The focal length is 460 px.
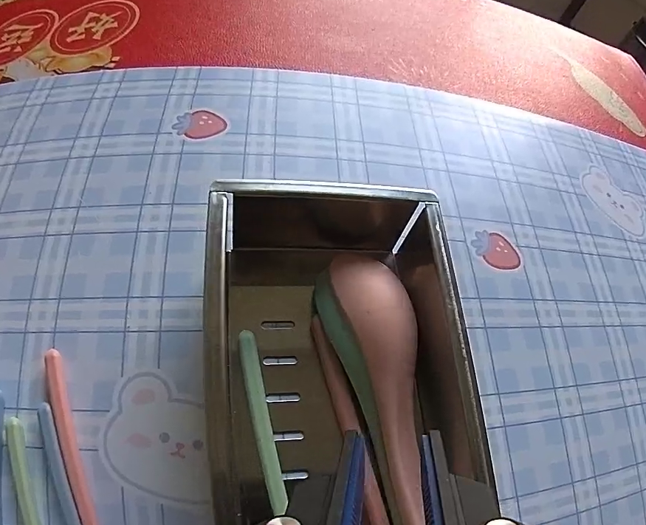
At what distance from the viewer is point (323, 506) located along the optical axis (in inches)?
3.27

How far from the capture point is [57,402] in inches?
6.07

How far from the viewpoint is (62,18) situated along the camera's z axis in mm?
288

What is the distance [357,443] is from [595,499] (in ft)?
0.519

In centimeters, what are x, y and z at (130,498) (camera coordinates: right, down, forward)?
(-7.8, 8.7, 14.8)

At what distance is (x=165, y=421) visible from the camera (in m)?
0.166

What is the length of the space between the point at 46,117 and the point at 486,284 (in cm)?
27.7

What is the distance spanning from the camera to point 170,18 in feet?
0.980

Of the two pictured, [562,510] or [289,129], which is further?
[289,129]

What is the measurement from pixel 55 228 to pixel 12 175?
0.055 metres

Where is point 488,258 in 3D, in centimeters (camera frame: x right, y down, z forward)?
(8.8, -0.3, 23.3)

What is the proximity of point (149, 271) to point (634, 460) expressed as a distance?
0.877 ft

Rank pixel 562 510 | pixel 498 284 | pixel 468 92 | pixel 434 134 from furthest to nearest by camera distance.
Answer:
pixel 468 92 → pixel 434 134 → pixel 498 284 → pixel 562 510

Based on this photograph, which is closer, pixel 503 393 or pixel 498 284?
pixel 503 393

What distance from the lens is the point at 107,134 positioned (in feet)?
0.763

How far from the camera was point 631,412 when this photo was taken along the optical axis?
201mm

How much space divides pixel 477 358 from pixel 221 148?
0.171 m

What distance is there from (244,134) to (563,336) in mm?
208

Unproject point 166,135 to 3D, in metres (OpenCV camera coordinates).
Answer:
(-0.088, -0.072, 0.238)

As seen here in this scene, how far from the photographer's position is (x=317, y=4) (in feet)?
1.105

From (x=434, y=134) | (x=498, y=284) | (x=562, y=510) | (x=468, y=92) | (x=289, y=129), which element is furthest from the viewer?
(x=468, y=92)

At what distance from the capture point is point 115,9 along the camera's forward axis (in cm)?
30.0

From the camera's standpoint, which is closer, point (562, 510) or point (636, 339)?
point (562, 510)
